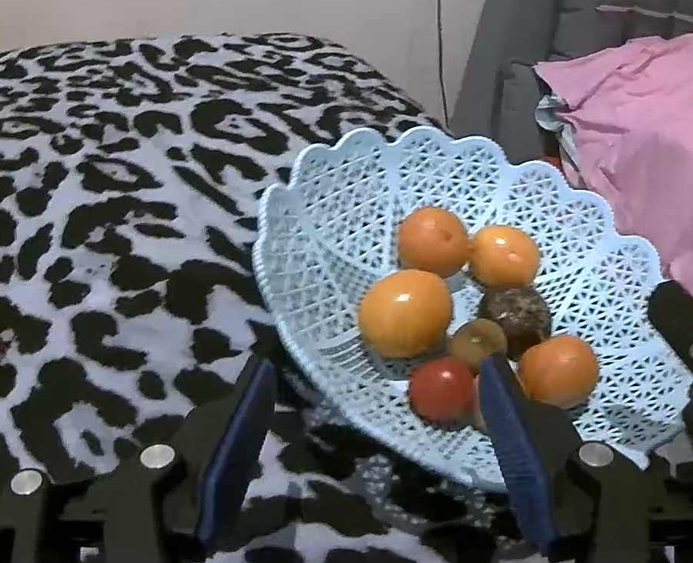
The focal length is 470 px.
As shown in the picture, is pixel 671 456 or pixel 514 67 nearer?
pixel 671 456

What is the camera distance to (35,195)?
0.763ft

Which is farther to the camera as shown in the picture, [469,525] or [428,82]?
[428,82]

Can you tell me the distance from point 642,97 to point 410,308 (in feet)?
3.834

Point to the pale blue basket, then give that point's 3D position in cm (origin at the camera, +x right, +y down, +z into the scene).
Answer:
[350,205], at (0.2, -4.0, 25.0)

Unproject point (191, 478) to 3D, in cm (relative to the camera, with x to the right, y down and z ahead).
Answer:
(-2.7, 3.4, 7.4)

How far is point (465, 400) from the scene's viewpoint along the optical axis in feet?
0.608

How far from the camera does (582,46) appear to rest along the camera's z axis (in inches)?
43.90

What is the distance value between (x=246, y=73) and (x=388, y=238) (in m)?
0.247

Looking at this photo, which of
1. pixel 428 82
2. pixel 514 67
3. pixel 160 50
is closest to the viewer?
pixel 160 50

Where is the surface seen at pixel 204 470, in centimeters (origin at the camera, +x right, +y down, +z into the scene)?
(-2.5, 3.3, 7.5)

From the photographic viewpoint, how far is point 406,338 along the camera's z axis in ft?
0.629

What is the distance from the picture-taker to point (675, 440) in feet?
0.660

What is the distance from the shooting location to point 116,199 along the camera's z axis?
0.246m

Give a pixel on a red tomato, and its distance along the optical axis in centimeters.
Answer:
(440,389), 18.3 centimeters

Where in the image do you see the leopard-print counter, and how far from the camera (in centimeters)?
(75, 165), 25.7 centimeters

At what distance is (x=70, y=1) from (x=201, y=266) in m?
1.038

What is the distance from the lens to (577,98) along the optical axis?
1.070m

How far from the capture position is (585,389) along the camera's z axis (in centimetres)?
18.4
